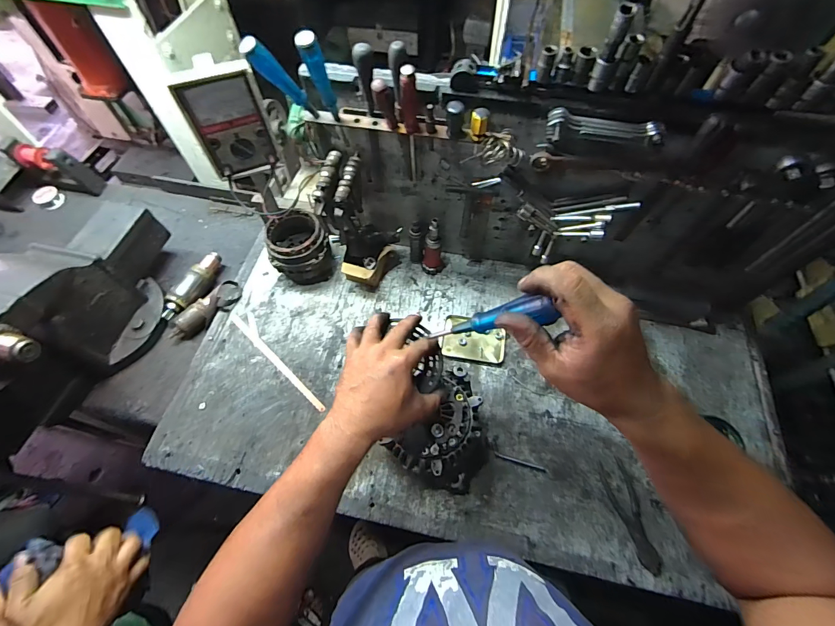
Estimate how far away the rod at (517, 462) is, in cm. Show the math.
Opposite edges: (493, 454), (547, 471)
Actual size: about 10.1 cm
Size in the image = sqrt((547 - 493)^2 + (471 - 454)^2) = 57 px
Focal length: about 380 px
Depth = focal length * actual size / size in the image = 380 * 10.1 / 57 = 67.3 cm
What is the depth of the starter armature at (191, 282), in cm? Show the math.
Opposite edges: (220, 256), (163, 318)
Actual size: about 19.5 cm
Size in the image = sqrt((220 - 163)^2 + (318 - 256)^2) = 84 px
Depth = focal length * actual size / size in the image = 380 * 19.5 / 84 = 88.2 cm
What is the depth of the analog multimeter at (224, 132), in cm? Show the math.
Opposite edges: (205, 77), (245, 173)
Actual size: about 17.5 cm
Size in the image = sqrt((245 - 205)^2 + (173 - 77)^2) = 104 px
Depth = focal length * actual size / size in the image = 380 * 17.5 / 104 = 63.9 cm
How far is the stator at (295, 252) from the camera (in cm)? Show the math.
Opposite edges: (298, 210), (298, 284)
Actual size: about 16.7 cm
Size in the image = 284 - 210 = 74 px
Depth = focal length * actual size / size in the image = 380 * 16.7 / 74 = 85.8 cm
